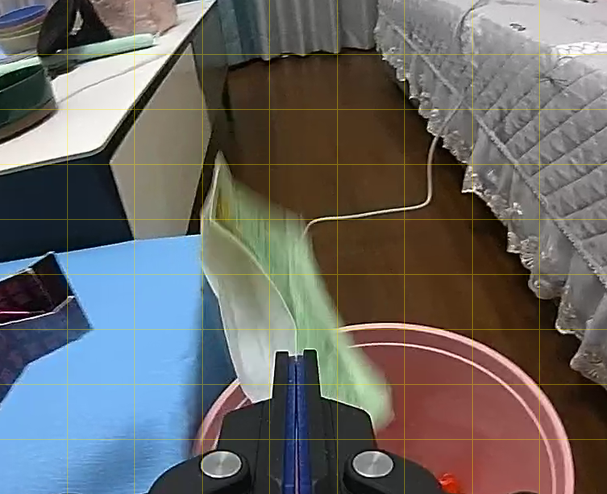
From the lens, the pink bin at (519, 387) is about 13 in away.
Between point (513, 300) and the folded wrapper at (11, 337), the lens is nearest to the folded wrapper at (11, 337).
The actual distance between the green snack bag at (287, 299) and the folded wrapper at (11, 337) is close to 5 in.
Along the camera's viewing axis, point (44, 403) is 12 in out.
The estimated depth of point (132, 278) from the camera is 16 in.
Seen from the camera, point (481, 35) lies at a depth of 30 in.
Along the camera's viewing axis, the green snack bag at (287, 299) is 6 in out.
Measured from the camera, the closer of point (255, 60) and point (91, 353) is point (91, 353).
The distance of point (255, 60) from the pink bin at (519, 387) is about 82 in.
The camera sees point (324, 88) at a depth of 69 in.
